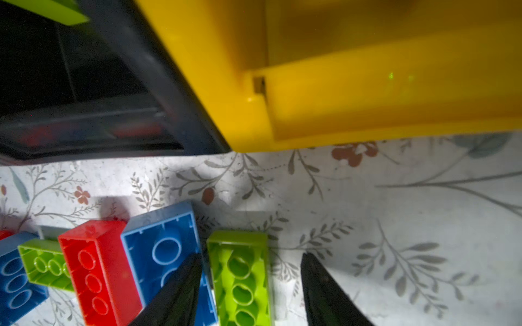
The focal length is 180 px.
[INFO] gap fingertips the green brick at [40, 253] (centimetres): 17.9
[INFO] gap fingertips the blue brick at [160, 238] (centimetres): 5.1
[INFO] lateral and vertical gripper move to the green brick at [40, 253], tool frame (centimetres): 17.1 left and 4.0 down
